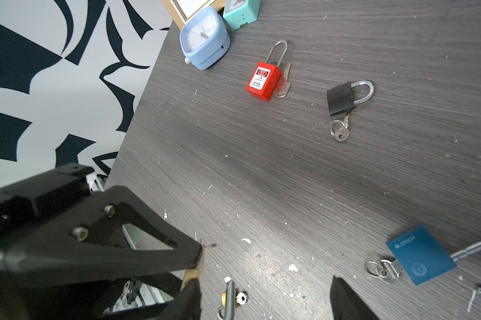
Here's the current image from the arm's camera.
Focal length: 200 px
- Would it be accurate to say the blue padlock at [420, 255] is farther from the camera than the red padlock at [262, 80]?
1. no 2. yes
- 1
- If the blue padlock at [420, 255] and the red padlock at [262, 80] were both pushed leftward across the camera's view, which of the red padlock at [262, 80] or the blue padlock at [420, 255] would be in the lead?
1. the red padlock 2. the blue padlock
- 1
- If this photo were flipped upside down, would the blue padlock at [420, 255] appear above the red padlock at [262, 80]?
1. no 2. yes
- 2
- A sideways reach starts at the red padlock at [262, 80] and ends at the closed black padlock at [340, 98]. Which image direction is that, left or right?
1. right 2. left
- 1
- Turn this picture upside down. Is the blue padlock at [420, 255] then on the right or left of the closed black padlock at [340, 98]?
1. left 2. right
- 1
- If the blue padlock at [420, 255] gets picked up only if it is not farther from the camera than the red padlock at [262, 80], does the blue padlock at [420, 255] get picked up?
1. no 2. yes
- 2
